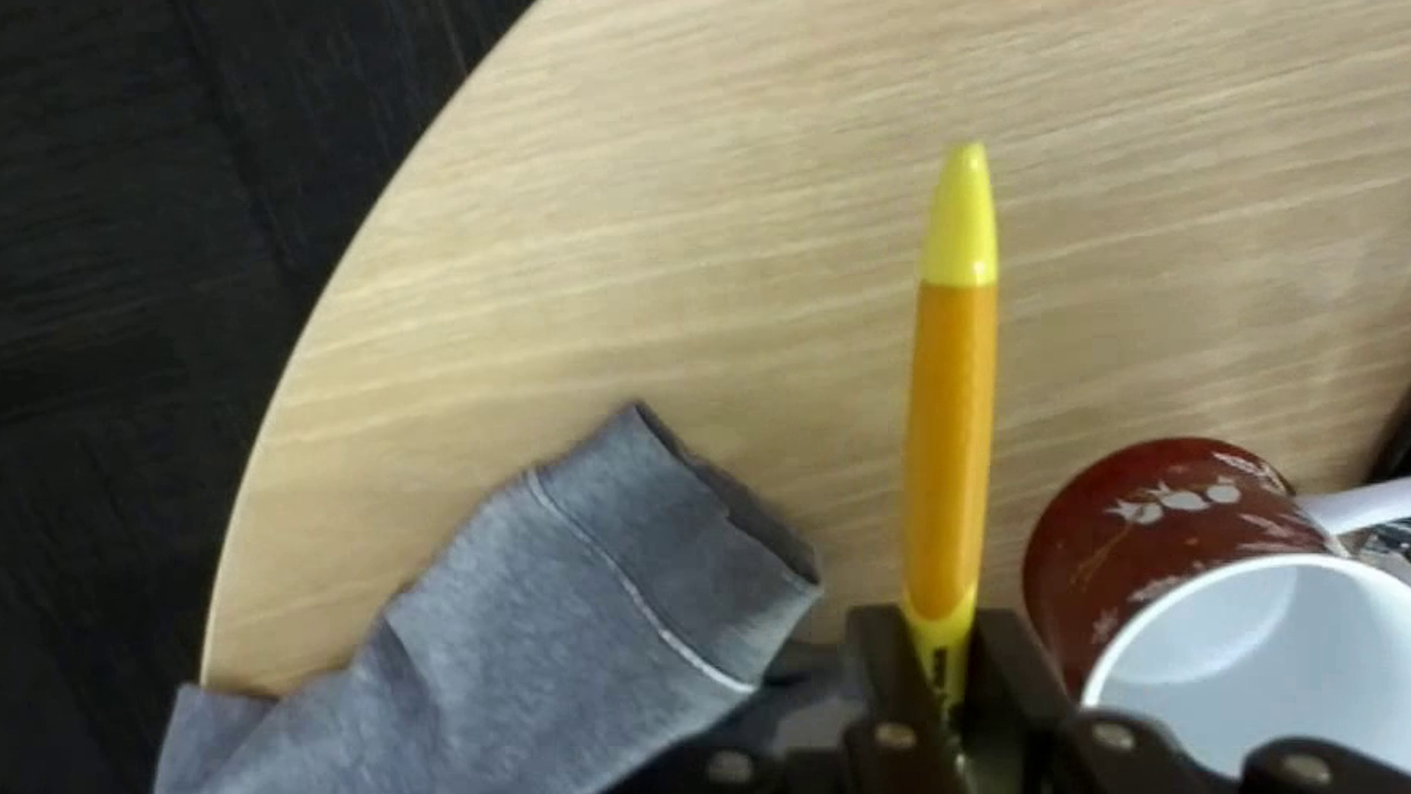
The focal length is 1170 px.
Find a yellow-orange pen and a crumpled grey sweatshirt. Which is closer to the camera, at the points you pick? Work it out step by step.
Yellow-orange pen: pixel (951, 412), depth ~ 15.3 cm
Crumpled grey sweatshirt: pixel (518, 651), depth ~ 37.7 cm
Comparison: 15.3 < 37.7
Closer: yellow-orange pen
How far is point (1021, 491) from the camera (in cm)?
37.5
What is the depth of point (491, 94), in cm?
33.2
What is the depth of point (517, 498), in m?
0.37
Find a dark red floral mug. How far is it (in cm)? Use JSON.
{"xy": [1143, 531], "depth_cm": 32.2}
